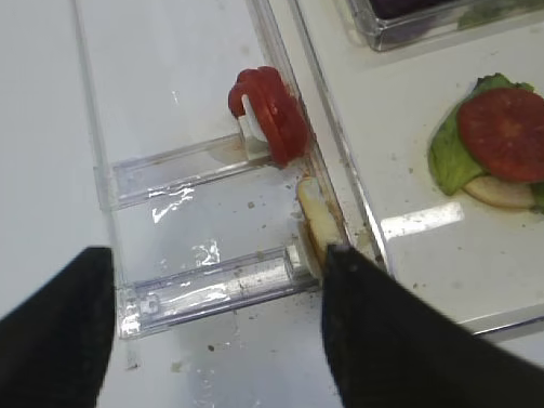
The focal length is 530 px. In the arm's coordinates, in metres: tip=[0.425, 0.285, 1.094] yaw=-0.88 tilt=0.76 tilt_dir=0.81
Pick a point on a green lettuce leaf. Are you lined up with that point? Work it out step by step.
Green lettuce leaf: pixel (453, 166)
Going straight down, the gripper lands at: (258, 344)
Gap right in the image ≈ 0.149 m
Gap up in the image ≈ 0.121 m
Image right, in the arm's axes = (cos(yaw), sin(yaw)) = (cos(-0.88), sin(-0.88)) = (0.637, -0.771)
Image up, in the arm's axes = (-sin(yaw), cos(yaw)) = (0.771, 0.637)
Move = gap right × image right + gap up × image up = 0.149 × (0.637, -0.771) + 0.121 × (0.771, 0.637) = (0.188, -0.038) m
Goal = tip + move = (0.425, 0.285) + (0.188, -0.038) = (0.613, 0.247) m
Distance to move = √(0.188² + (-0.038)²) = 0.192 m
Lined up (within 0.02 m)? 0.192 ≥ 0.02, so no
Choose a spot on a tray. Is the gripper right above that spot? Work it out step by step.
Tray: pixel (481, 261)
Going straight down, the gripper lands at: (258, 344)
Gap right in the image ≈ 0.161 m
Gap up in the image ≈ 0.054 m
Image right, in the arm's axes = (cos(yaw), sin(yaw)) = (cos(-0.88), sin(-0.88)) = (0.637, -0.771)
Image up, in the arm's axes = (-sin(yaw), cos(yaw)) = (0.771, 0.637)
Move = gap right × image right + gap up × image up = 0.161 × (0.637, -0.771) + 0.054 × (0.771, 0.637) = (0.144, -0.090) m
Goal = tip + move = (0.425, 0.285) + (0.144, -0.090) = (0.569, 0.195) m
Distance to move = √(0.144² + (-0.090)²) = 0.170 m
Lined up (within 0.02 m)? 0.170 ≥ 0.02, so no
